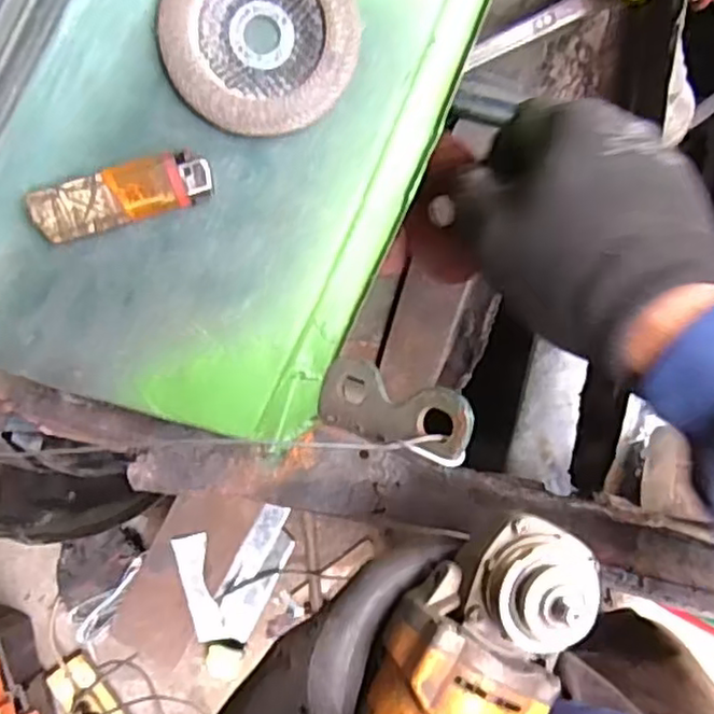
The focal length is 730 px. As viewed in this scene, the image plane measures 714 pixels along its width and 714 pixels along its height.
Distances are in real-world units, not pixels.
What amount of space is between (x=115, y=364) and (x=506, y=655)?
0.217m

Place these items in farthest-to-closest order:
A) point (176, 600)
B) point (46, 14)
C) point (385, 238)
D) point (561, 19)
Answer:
point (176, 600)
point (561, 19)
point (385, 238)
point (46, 14)

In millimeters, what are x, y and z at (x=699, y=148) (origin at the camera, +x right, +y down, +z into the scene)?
(427, -258, 916)

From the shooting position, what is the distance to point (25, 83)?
1.055 feet

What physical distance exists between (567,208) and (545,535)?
129 millimetres

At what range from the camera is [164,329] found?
342mm

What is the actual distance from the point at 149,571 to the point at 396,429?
0.963 m

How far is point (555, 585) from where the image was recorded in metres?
0.264

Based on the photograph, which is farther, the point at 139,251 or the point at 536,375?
the point at 536,375

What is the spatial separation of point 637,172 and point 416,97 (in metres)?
0.123

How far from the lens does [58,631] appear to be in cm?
137.1

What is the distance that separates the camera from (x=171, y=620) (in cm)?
111.3

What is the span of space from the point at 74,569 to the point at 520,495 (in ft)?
3.994

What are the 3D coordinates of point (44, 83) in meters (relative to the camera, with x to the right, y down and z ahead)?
(-0.132, -0.115, 0.324)

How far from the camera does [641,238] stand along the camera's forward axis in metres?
0.265

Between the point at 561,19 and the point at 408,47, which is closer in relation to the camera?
the point at 408,47

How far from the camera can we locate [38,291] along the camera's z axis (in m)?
0.340

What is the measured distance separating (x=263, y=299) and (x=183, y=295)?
0.036 meters

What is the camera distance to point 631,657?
719 mm

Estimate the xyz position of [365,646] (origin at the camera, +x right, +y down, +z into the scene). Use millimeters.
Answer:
(4, 126, 307)

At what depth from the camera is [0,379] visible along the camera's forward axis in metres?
0.368

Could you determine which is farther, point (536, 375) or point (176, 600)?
point (176, 600)

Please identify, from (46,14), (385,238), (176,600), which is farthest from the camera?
(176,600)
